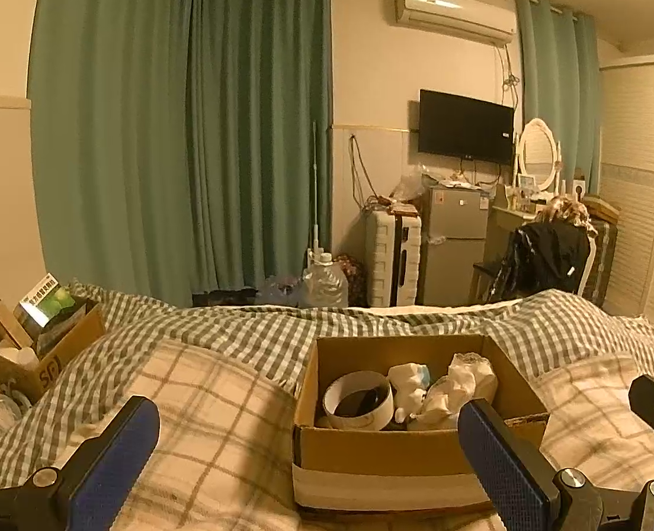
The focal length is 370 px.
1. Find the depth of the fridge at pixel (452, 247). Measure in m. Round it.
2.1
2. what depth is the smaller cardboard box at pixel (44, 342) at
Measure in m. Round it.
0.4
3. How much distance separates the camera from the jacket at pixel (547, 256)? Measure in m. Round it.
1.3
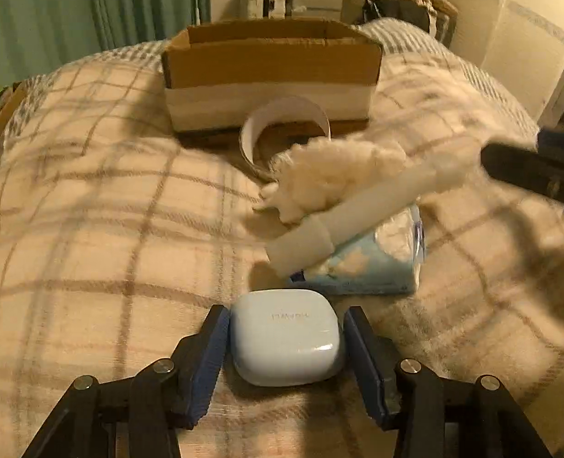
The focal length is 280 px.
4. Find the depth of the open cardboard box at pixel (271, 74). Measure in m. Round it.
0.2
